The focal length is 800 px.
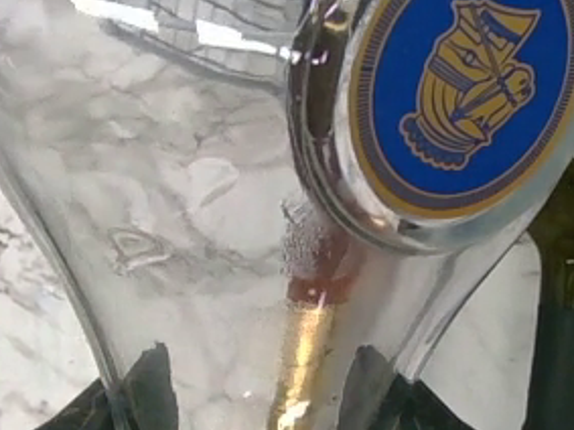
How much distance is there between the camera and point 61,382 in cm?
39.4

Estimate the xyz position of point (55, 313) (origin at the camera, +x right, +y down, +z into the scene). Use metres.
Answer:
(-0.116, 0.050, 0.398)

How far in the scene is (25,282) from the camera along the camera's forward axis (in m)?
0.41

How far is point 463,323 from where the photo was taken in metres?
0.32

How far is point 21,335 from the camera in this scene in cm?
40.6

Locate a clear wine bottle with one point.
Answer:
(193,179)

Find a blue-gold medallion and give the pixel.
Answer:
(473,67)

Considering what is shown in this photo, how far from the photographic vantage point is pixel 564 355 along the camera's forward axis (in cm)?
25.6

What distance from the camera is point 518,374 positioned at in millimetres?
315

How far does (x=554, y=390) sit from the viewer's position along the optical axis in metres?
0.26

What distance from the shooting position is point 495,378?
31.8 cm
